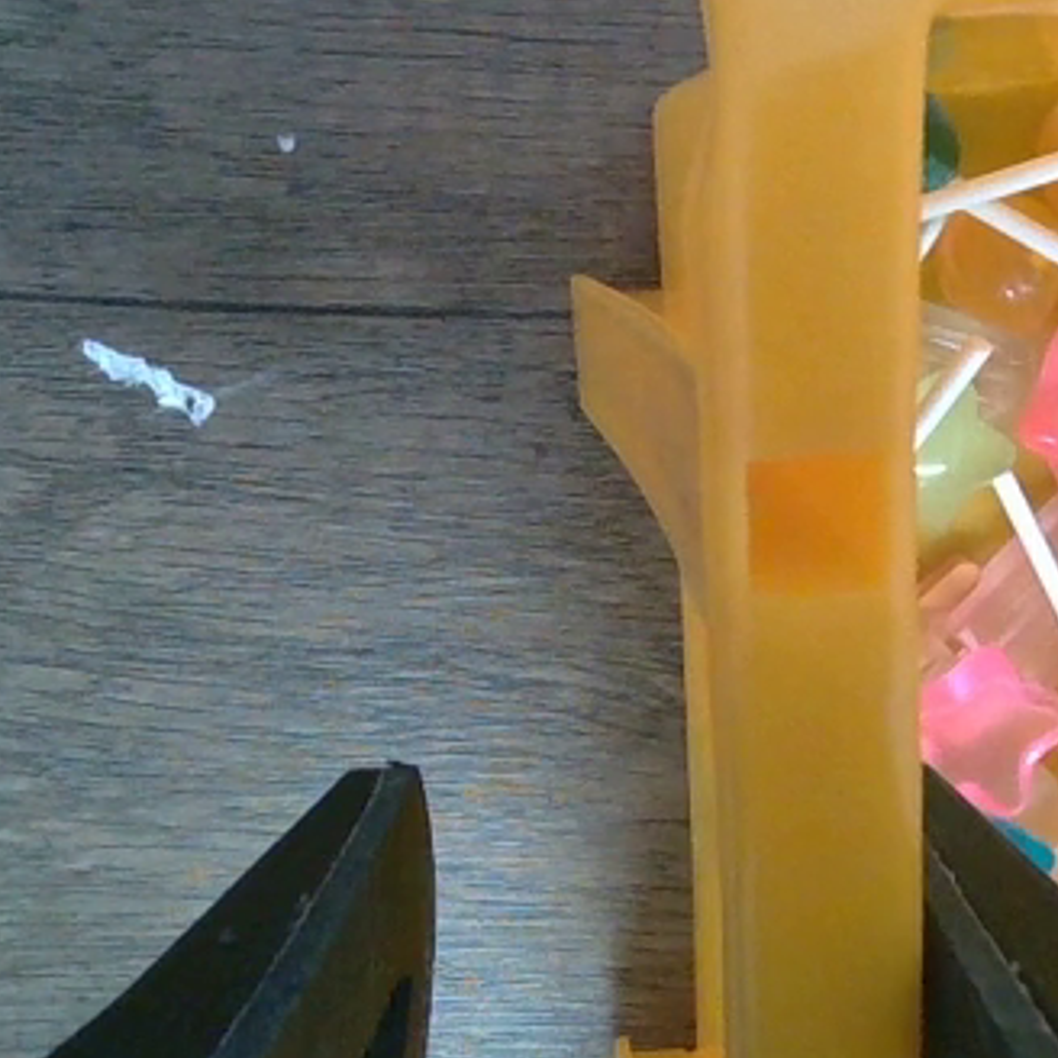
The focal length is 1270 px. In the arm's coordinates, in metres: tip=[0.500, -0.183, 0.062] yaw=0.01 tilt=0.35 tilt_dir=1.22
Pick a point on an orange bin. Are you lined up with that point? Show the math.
Orange bin: pixel (753, 382)
Spot straight below the gripper: (640, 836)
Gap right in the image ≈ 0.003 m
Gap up in the image ≈ 0.037 m
Image right, in the arm's axes = (cos(yaw), sin(yaw)) = (cos(0.01), sin(0.01)) = (1.000, 0.010)
Image up, in the arm's axes = (-sin(yaw), cos(yaw)) = (-0.010, 1.000)
Move = gap right · image right + gap up · image up = 0.003 · (1.000, 0.010) + 0.037 · (-0.010, 1.000) = (0.003, 0.037) m
Goal = tip + move = (0.500, -0.183) + (0.003, 0.037) = (0.503, -0.146) m
Length of the move = √(0.003² + 0.037²) = 0.037 m
Lined up (within 0.02 m)? 0.037 ≥ 0.02, so no
